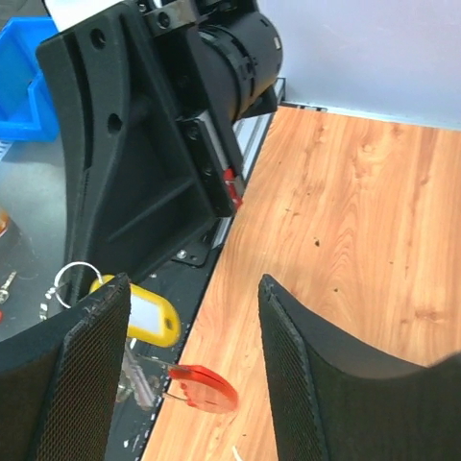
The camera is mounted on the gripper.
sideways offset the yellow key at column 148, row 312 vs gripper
20 mm left
